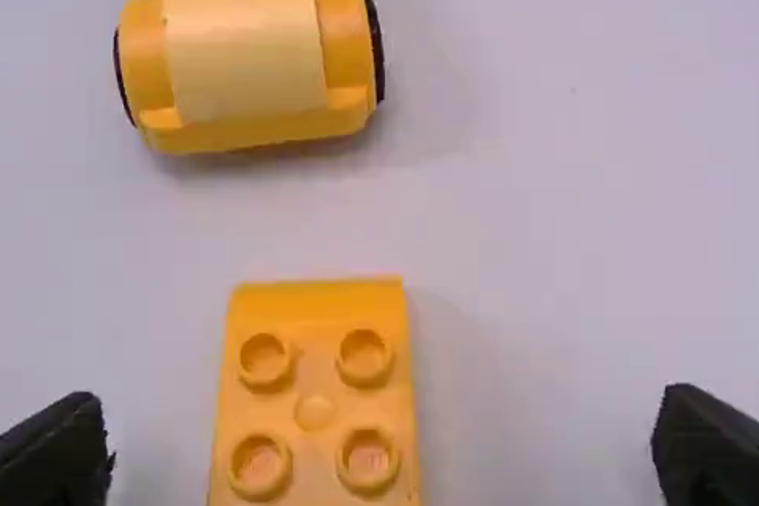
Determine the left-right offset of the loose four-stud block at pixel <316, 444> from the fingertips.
left 1.0 centimetres
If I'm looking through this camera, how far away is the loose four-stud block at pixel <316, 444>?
9.2 centimetres
